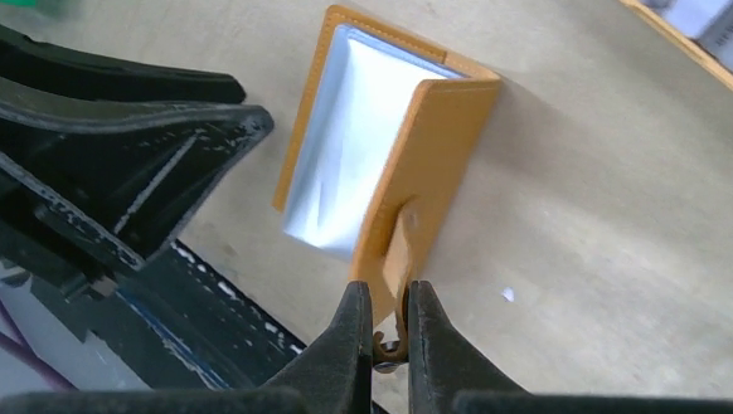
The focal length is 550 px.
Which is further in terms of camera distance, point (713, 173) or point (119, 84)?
point (119, 84)

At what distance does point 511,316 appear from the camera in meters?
0.23

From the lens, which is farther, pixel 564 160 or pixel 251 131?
pixel 251 131

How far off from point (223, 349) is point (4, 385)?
0.29 metres

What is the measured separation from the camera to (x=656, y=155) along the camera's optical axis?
192 mm

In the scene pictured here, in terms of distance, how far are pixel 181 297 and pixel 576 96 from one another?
0.26 metres

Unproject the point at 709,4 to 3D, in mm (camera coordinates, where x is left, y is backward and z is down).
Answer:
(-100, -155, -59)

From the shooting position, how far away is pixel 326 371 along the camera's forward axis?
0.08 m

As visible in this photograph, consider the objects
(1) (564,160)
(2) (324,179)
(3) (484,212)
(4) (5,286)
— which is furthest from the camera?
(4) (5,286)

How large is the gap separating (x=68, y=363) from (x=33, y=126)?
1.041 ft

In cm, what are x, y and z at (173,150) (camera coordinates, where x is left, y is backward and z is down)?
(7.4, -21.5, -2.1)

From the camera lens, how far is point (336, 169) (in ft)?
0.83

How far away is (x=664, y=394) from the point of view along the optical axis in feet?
0.67

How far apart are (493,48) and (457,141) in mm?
44

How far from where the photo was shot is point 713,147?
18.3cm

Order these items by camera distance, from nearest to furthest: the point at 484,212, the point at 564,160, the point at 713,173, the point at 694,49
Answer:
the point at 694,49 < the point at 713,173 < the point at 564,160 < the point at 484,212

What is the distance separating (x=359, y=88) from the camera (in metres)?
0.24

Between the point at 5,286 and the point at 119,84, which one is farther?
the point at 5,286

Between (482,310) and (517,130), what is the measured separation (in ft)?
0.27

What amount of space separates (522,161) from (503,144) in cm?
1.1

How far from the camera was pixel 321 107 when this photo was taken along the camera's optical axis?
250mm

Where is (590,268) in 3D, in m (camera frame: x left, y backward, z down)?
(-0.090, -0.213, 0.025)

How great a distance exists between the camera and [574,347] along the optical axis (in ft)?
0.73
